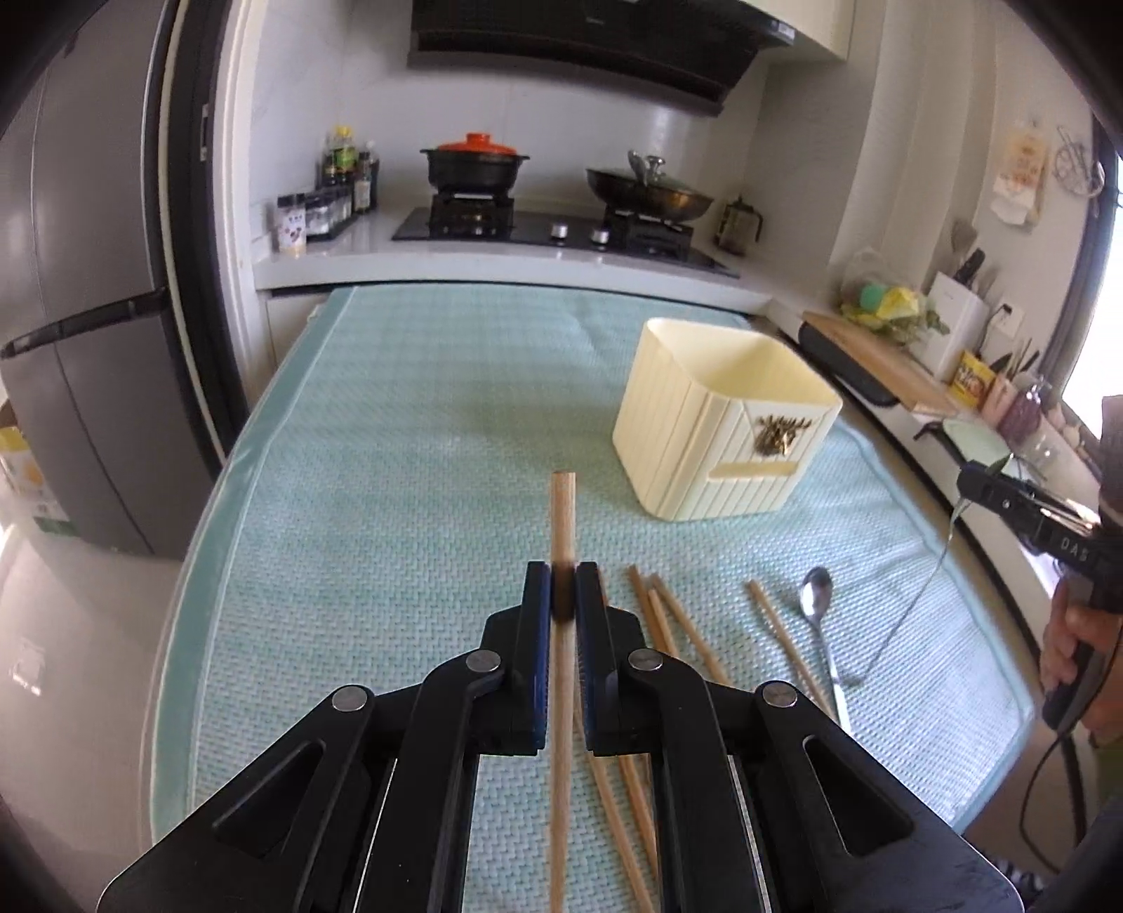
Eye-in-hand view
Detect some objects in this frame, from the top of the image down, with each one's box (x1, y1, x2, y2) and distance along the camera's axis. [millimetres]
1. black pot: [421, 149, 529, 195]; 743 mm
2. black wok: [587, 154, 712, 223]; 785 mm
3. spice jar: [305, 189, 333, 239]; 626 mm
4. spice jar: [274, 193, 307, 254]; 571 mm
5. black gas stove: [392, 195, 738, 277]; 796 mm
6. glass kettle: [715, 196, 764, 256]; 1098 mm
7. wooden cutting board: [803, 311, 962, 416]; 538 mm
8. cream plastic container: [613, 319, 842, 520]; 280 mm
9. metal spoon: [800, 567, 852, 734]; 289 mm

